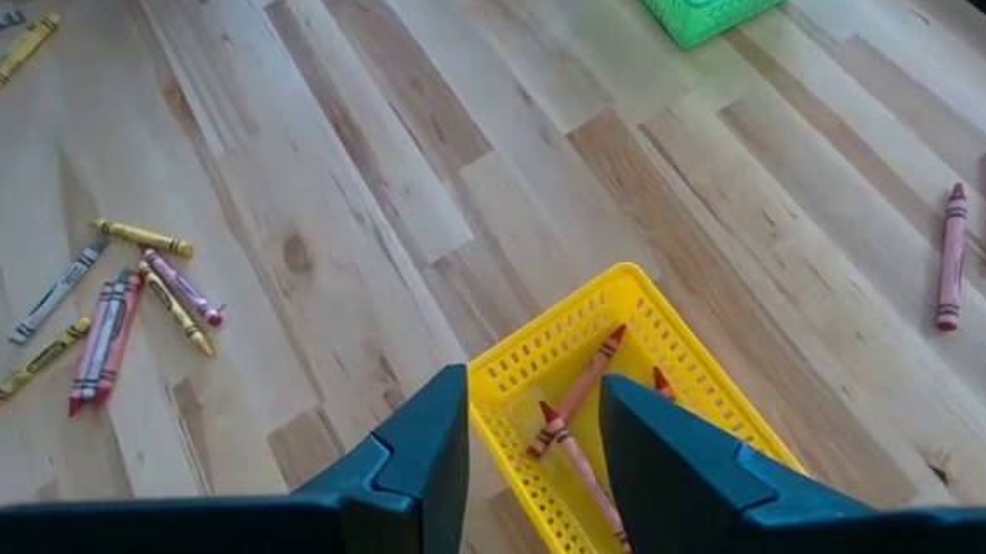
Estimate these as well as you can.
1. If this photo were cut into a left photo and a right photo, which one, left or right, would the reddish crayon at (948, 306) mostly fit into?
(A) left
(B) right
B
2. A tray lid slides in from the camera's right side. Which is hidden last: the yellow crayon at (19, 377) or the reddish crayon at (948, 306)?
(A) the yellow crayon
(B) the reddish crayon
A
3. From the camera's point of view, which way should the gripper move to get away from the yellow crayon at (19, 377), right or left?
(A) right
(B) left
A
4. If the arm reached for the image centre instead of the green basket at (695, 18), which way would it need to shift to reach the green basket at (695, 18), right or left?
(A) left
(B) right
B
